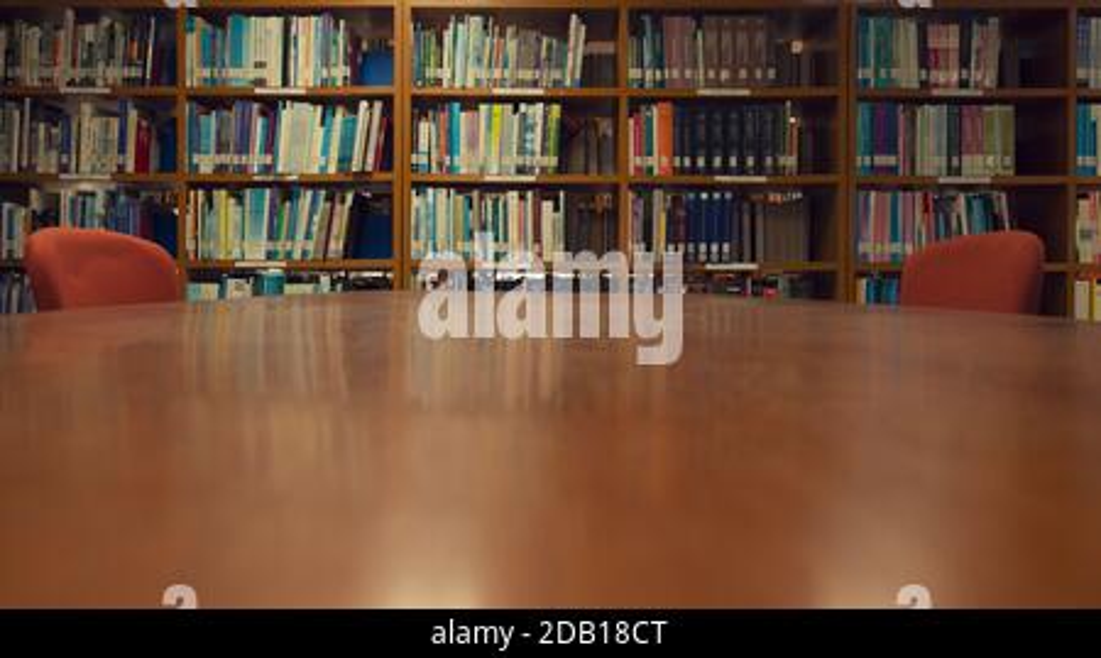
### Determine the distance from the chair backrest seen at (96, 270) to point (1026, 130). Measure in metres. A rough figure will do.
4.0

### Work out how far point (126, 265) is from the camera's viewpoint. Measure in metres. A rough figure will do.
4.4

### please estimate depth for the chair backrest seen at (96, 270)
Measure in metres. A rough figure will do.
4.3

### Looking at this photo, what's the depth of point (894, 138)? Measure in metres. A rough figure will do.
6.0

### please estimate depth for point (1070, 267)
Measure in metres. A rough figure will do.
6.0

